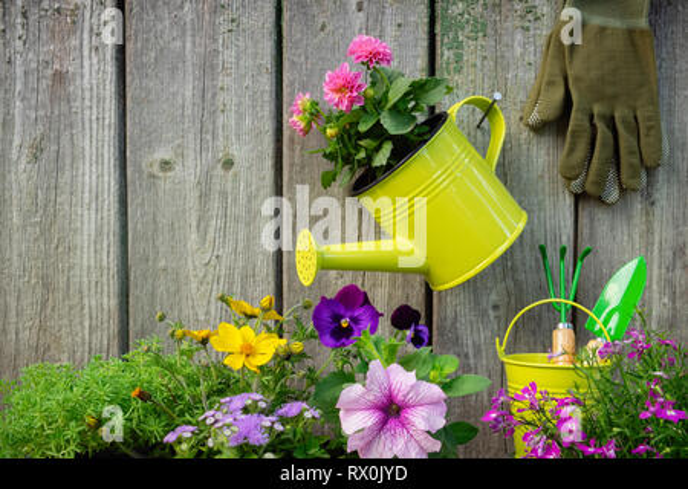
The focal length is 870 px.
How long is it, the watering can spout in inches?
4.5 inches
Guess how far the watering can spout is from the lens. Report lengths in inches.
30.4 inches
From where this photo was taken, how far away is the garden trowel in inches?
30.6 inches
